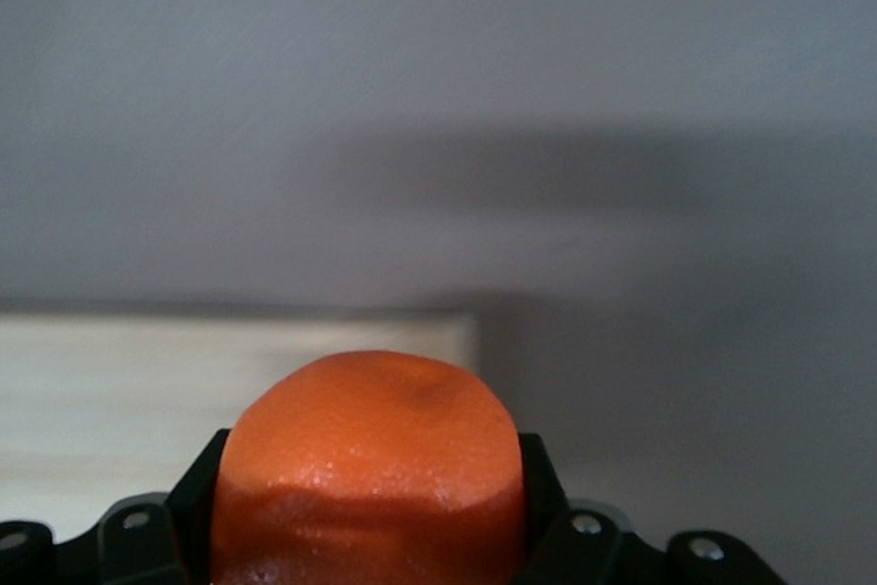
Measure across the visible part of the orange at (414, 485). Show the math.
Real span ≈ 6.3 cm
Edges: (216, 485), (522, 485)
Apparent span = 522 - 216 = 306 px
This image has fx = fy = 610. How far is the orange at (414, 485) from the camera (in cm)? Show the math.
Depth = focal length × real span / apparent span = 610 × 6.3 / 306 = 12.6 cm
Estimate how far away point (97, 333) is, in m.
0.224
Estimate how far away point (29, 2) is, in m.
0.210
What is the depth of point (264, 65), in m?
0.214
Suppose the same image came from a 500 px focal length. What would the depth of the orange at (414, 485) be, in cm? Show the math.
Depth = focal length × real span / apparent span = 500 × 6.3 / 306 = 10.3 cm
